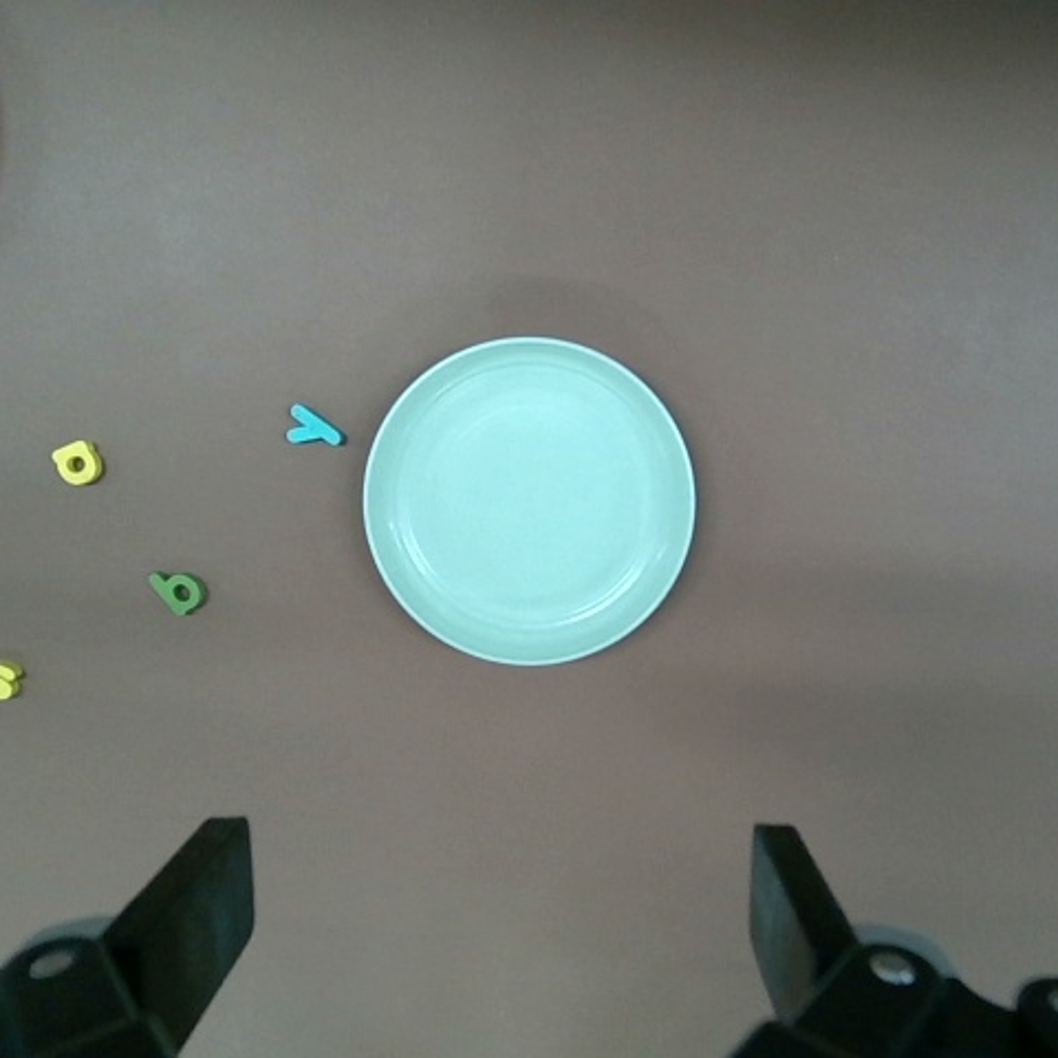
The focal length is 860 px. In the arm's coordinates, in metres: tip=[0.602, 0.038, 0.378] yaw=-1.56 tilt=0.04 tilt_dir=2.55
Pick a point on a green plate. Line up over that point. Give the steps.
Green plate: at (532, 499)
Where the gripper would land: (557, 536)
Error right in the image ≈ -0.015 m
Error up in the image ≈ 0.024 m
Image right, in the arm's axes = (cos(yaw), sin(yaw)) = (cos(-1.56), sin(-1.56)) = (0.011, -1.000)
Image up, in the arm's axes = (-sin(yaw), cos(yaw)) = (1.000, 0.011)
Move = error right × image right + error up × image up = -0.015 × (0.011, -1.000) + 0.024 × (1.000, 0.011) = (0.024, 0.015) m
New position = tip + move = (0.602, 0.038) + (0.024, 0.015) = (0.626, 0.053) m
Length of the move = √(0.024² + 0.015²) = 0.028 m
Lined up already (within 0.02 m)? 0.028 ≥ 0.02, so no
